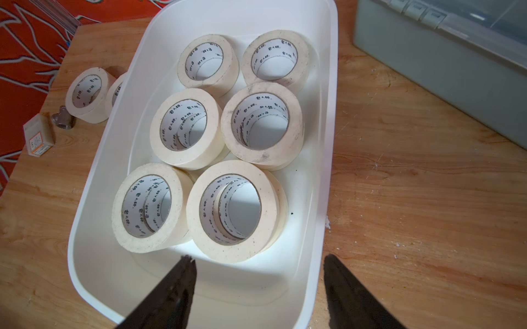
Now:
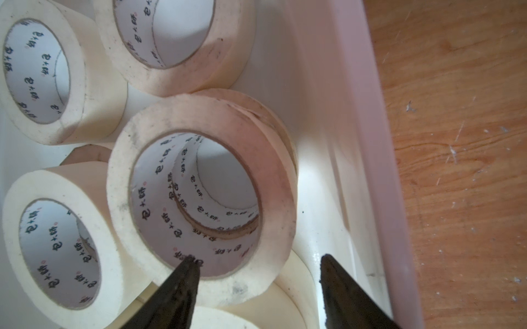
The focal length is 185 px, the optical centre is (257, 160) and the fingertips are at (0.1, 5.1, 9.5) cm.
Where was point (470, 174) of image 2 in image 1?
[382, 178]
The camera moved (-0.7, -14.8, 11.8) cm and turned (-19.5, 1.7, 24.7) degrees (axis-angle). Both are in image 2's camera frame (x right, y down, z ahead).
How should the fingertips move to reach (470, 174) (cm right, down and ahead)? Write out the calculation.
In image 1: (382, 178)
Lens distortion: small
With the camera's turn undone = (382, 178) rotated by (19.5, -1.7, -24.7) degrees = (365, 59)
Disparity in y = 59 − 174 = -115 px
Pixels from centre = 59 − 160 = -101 px
Depth = (focal length × move down − pixels from centre × move ahead) / disparity = (185 × (-14.8) − (-101) × 11.8) / (-115) = (-2738 − (-1191.8)) / (-115) = -1546.2 / (-115) = 13.4 cm
Right of the camera = (x − centre x) × depth / focal length = (470 − 257) × 13.4 / 185 = 15.4 cm
Down from the camera = (y − centre y) × depth / focal length = (174 − 160) × 13.4 / 185 = 1.0 cm
Offset = (right, down, depth) − fingertips = (15.4, 1.0, 13.4) − (0.1, 5.1, 9.5) = (15.3, -4.1, 3.9) cm
Between the fingers? no
